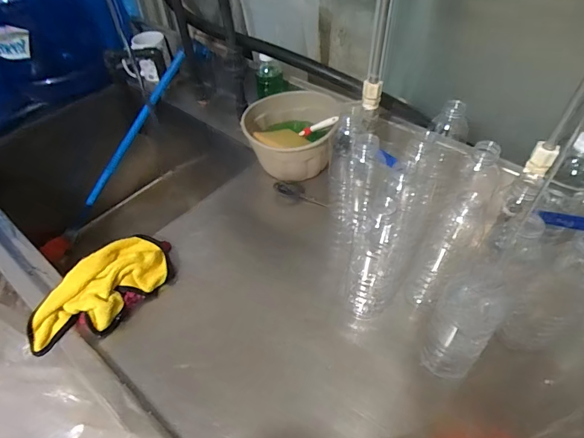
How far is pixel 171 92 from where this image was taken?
3.278 ft

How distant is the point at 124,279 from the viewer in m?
0.568

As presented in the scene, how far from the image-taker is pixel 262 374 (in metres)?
0.503

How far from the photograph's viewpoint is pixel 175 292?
606 mm

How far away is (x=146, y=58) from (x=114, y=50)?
7.4 cm

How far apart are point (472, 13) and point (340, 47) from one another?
255 millimetres

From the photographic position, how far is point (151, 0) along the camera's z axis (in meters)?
1.039

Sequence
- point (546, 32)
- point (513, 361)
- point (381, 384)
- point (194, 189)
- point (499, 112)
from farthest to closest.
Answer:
point (194, 189), point (499, 112), point (546, 32), point (513, 361), point (381, 384)

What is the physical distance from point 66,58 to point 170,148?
0.343m

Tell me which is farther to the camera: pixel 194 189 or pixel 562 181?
pixel 194 189

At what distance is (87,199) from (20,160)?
0.688 feet

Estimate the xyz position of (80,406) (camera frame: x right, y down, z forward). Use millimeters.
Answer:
(-233, 207, 427)

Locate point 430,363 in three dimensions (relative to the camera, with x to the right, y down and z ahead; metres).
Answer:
(0.169, 0.176, 0.472)

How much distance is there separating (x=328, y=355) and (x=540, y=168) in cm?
36.4

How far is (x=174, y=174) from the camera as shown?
125.8 centimetres

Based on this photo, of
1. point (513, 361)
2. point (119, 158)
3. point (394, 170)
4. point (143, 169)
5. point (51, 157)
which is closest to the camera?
point (394, 170)

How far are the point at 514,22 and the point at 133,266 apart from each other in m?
0.797

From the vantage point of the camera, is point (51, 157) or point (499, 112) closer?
point (499, 112)

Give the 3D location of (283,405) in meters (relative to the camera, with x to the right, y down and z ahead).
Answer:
(-0.010, 0.232, 0.481)

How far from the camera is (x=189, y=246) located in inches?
25.81

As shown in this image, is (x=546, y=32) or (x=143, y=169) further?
(x=143, y=169)

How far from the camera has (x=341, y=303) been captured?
0.583 metres

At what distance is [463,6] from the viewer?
28.09 inches
